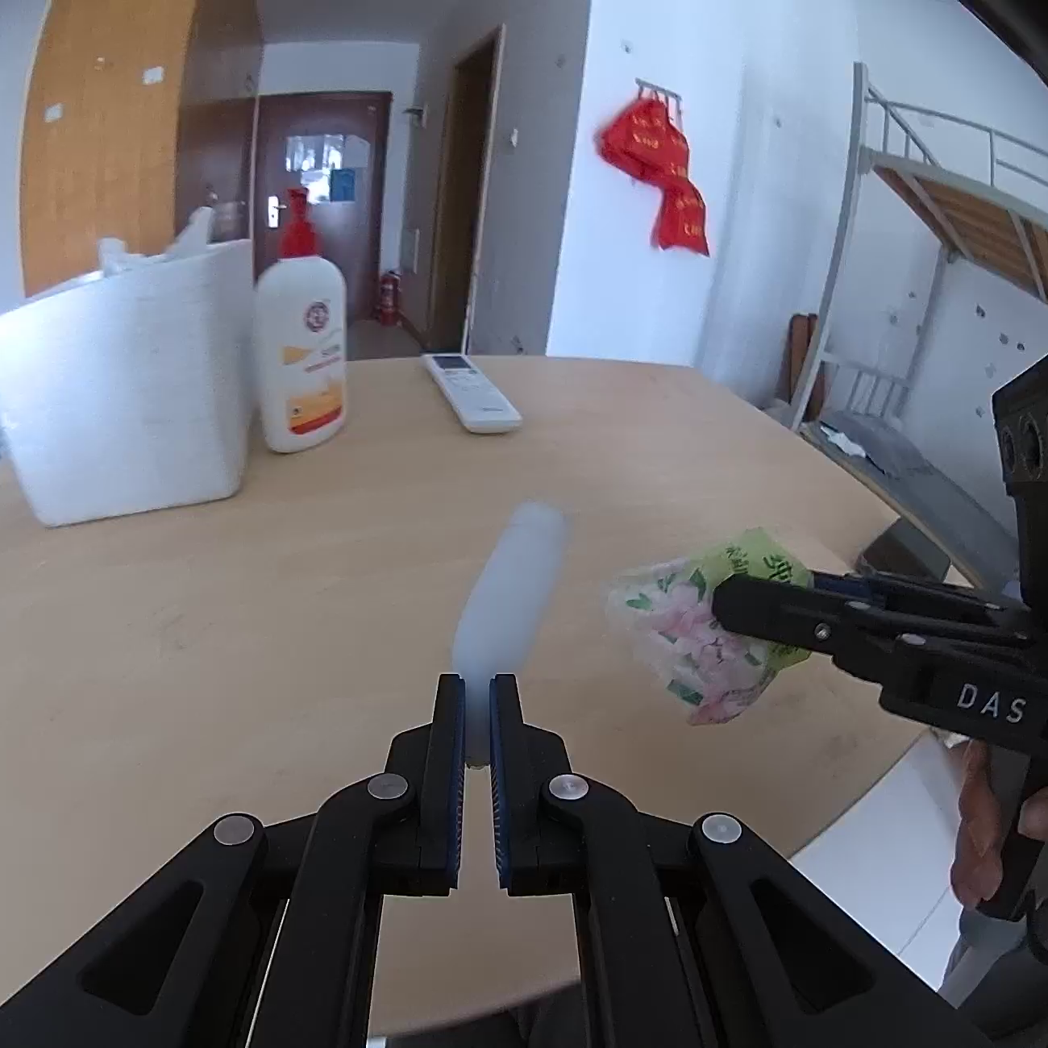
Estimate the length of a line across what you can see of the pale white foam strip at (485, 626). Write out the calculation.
Actual size ~ 2.3 cm
Edge pixels: (459, 617), (533, 644)
Apparent size = sqrt((533 - 459)**2 + (644 - 617)**2) = 79 px
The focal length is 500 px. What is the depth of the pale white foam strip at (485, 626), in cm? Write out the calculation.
Distance from the camera = focal length * actual size / apparent size = 500 * 2.3 / 79 = 14.6 cm
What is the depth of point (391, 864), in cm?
6.6
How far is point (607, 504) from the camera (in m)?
0.335
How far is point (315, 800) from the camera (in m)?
0.161
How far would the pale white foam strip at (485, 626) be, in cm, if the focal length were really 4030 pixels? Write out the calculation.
Distance from the camera = focal length * actual size / apparent size = 4030 * 2.3 / 79 = 117.3 cm
